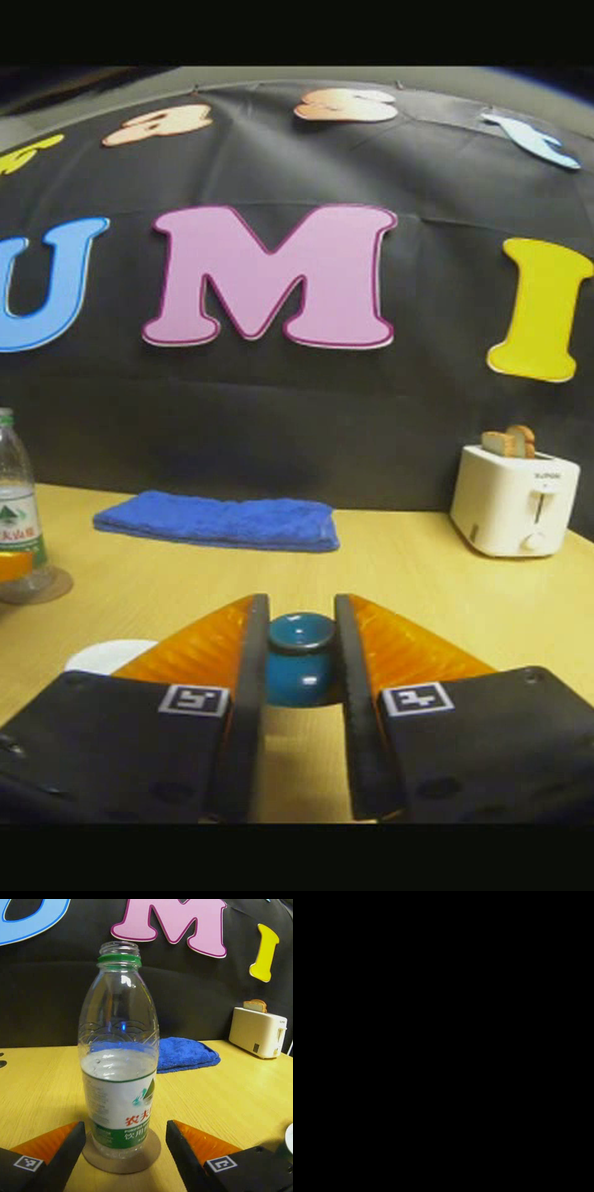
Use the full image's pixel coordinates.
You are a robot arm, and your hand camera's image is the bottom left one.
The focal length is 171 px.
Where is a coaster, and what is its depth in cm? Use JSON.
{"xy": [121, 1164], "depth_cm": 15.2}
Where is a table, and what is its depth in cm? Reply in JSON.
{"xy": [238, 1097], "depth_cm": 27.2}
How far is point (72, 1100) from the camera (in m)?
0.270
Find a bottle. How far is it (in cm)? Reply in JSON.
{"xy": [119, 1066], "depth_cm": 11.0}
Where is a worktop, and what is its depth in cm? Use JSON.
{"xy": [11, 1103], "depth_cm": 23.3}
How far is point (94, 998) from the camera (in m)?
0.106
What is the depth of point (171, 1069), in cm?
37.0
